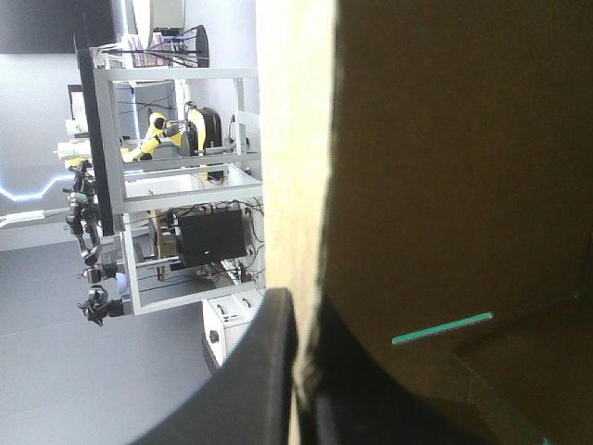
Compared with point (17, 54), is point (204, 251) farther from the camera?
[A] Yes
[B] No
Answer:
B
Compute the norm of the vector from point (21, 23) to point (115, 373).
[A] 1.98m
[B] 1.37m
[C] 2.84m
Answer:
C
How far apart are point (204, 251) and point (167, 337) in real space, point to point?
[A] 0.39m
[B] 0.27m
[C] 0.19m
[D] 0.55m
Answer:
D
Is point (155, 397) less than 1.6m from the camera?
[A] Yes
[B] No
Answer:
B
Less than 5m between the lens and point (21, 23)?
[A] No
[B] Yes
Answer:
B
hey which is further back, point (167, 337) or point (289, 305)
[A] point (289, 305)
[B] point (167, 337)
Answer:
B
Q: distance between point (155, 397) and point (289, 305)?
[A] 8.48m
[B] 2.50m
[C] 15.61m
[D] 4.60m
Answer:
B
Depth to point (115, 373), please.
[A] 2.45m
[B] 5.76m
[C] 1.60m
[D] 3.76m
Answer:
A
